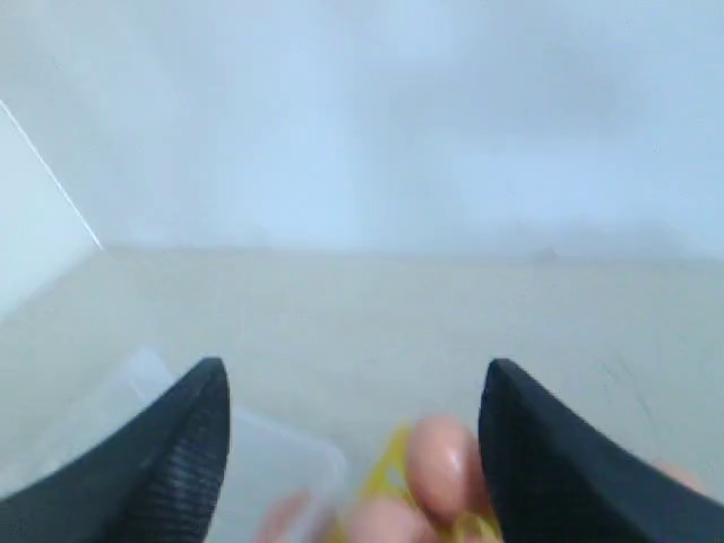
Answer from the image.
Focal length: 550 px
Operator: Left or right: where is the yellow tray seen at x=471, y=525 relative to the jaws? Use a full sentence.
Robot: In the photo, the yellow tray is found to the right of the gripper.
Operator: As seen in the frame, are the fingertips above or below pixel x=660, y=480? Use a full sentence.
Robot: In the frame, the fingertips are above pixel x=660, y=480.
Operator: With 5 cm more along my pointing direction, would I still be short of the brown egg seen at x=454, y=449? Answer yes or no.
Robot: Yes.
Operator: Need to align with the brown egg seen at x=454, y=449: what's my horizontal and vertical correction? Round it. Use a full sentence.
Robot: To line the gripper up with the brown egg seen at x=454, y=449, it should move 4 cm to the right and 8 cm down.
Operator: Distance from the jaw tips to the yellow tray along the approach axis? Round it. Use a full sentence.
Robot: Looking down the gripper's axis, the fingertips are behind the yellow tray by 5 cm.
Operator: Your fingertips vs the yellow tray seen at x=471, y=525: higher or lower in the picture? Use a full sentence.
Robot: In the picture, the fingertips appear higher than the yellow tray seen at x=471, y=525.
